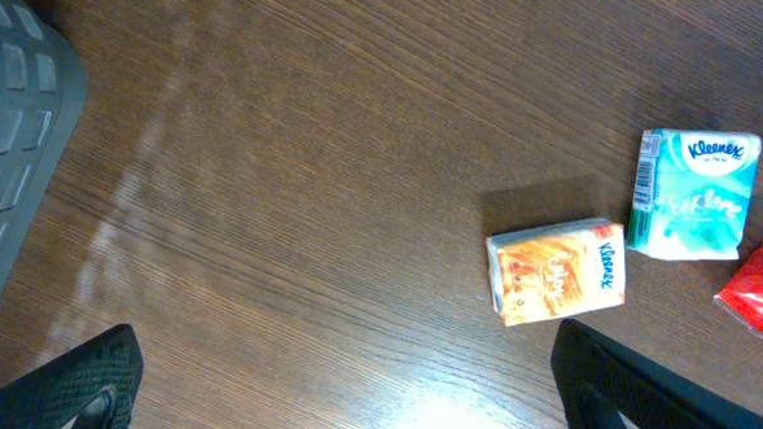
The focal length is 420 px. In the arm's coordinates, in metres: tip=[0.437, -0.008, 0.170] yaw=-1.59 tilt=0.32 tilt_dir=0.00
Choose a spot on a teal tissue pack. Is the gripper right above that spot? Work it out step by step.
Teal tissue pack: pixel (698, 163)
Spot straight below the gripper: (349, 210)
Offset right in the picture ≈ 0.198 m
Offset up in the picture ≈ 0.035 m
Picture right, in the arm's axes = (cos(yaw), sin(yaw)) = (cos(-1.59), sin(-1.59)) = (-0.019, -1.000)
Picture up, in the arm's axes = (-sin(yaw), cos(yaw)) = (1.000, -0.019)
Move = offset right · picture right + offset up · picture up = 0.198 · (-0.019, -1.000) + 0.035 · (1.000, -0.019) = (0.031, -0.199) m
Target = tip + move = (0.437, -0.008) + (0.031, -0.199) = (0.468, -0.207) m
Length of the move = √(0.031² + (-0.199)²) = 0.201 m
Lined up (within 0.02 m)? 0.201 ≥ 0.02, so no
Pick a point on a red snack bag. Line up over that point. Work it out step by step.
Red snack bag: pixel (739, 298)
Spot straight below the gripper: (349, 210)
Offset right in the picture ≈ 0.247 m
Offset up in the picture ≈ -0.050 m
Picture right, in the arm's axes = (cos(yaw), sin(yaw)) = (cos(-1.59), sin(-1.59)) = (-0.019, -1.000)
Picture up, in the arm's axes = (-sin(yaw), cos(yaw)) = (1.000, -0.019)
Move = offset right · picture right + offset up · picture up = 0.247 · (-0.019, -1.000) + (-0.050) · (1.000, -0.019) = (-0.055, -0.246) m
Target = tip + move = (0.437, -0.008) + (-0.055, -0.246) = (0.382, -0.254) m
Length of the move = √((-0.055)² + (-0.246)²) = 0.252 m
Already lined up (within 0.02 m)? 0.252 ≥ 0.02, so no
